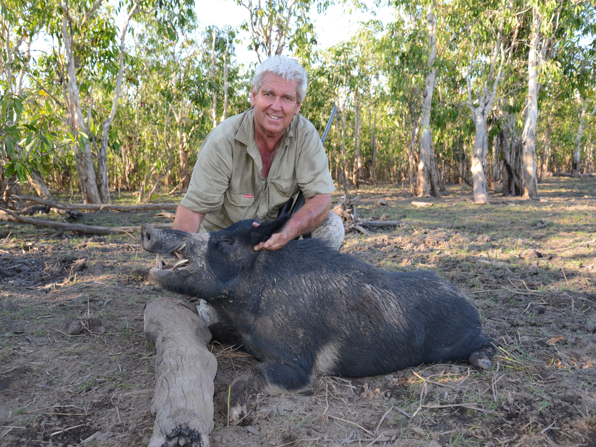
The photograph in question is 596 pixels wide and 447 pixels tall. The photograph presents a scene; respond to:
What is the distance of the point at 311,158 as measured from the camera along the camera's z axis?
3.88m

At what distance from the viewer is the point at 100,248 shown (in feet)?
21.2

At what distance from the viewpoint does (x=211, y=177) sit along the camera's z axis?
367cm

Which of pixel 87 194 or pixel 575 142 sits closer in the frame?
pixel 87 194

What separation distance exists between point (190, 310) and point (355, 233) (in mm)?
5194

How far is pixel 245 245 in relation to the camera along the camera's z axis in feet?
9.93

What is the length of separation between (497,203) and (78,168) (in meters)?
13.2

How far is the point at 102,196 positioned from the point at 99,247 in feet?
25.2

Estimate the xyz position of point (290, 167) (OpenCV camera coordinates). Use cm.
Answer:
(-7, -54, 391)

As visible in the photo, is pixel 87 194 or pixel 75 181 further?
pixel 75 181

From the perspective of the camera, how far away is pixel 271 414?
2.43m

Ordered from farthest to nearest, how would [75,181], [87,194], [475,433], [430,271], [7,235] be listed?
1. [75,181]
2. [87,194]
3. [7,235]
4. [430,271]
5. [475,433]

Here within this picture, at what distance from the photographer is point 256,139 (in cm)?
380

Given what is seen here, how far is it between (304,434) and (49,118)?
19.3 ft

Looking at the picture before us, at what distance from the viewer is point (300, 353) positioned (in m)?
2.85

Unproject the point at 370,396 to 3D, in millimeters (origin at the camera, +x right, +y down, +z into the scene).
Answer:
(484, 1144, 2687)

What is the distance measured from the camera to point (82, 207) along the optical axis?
829cm

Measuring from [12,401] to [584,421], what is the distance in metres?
3.26

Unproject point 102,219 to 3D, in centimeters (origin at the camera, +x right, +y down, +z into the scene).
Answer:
(-479, -10, 995)

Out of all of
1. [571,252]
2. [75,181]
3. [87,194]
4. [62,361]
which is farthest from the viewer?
[75,181]

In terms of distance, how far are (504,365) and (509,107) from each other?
14680 mm

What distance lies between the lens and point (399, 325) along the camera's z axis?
2.96m

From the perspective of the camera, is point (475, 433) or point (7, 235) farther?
point (7, 235)
